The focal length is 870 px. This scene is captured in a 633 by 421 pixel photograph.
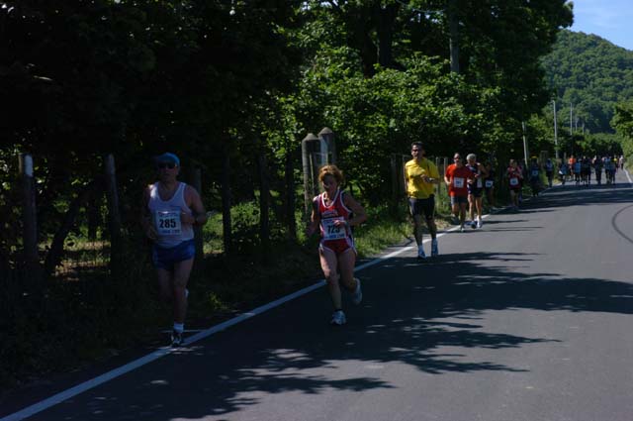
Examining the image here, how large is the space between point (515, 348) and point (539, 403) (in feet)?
5.40

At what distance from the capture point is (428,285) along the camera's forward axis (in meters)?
10.9

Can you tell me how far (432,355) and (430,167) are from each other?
8197mm

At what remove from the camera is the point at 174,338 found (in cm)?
758

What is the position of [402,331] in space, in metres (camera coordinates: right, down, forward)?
(0.77, 1.08, 7.84)

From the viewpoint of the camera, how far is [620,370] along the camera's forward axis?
6168 mm

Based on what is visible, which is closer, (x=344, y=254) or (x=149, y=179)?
(x=344, y=254)

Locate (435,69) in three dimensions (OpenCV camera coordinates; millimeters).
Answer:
(4222, -4975, 30953)

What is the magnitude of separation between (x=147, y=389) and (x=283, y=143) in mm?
12660

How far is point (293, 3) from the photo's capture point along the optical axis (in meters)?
9.77

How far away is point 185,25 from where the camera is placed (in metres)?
8.86

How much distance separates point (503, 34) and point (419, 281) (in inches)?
977

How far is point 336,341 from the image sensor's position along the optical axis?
7512 mm

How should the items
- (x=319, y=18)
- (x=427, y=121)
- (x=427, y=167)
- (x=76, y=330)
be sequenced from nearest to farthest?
1. (x=76, y=330)
2. (x=427, y=167)
3. (x=427, y=121)
4. (x=319, y=18)

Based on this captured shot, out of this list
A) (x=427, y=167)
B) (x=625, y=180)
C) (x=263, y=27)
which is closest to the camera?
(x=263, y=27)

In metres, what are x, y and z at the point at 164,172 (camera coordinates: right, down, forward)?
(-1.33, -0.33, 7.66)

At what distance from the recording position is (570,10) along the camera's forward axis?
45.2 meters

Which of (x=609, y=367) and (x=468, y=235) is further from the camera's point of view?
(x=468, y=235)

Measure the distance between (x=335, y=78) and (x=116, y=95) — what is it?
715 inches

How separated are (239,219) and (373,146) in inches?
424

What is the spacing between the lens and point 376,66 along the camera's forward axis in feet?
100

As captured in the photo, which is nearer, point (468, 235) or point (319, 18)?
point (468, 235)

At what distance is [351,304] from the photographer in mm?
9594
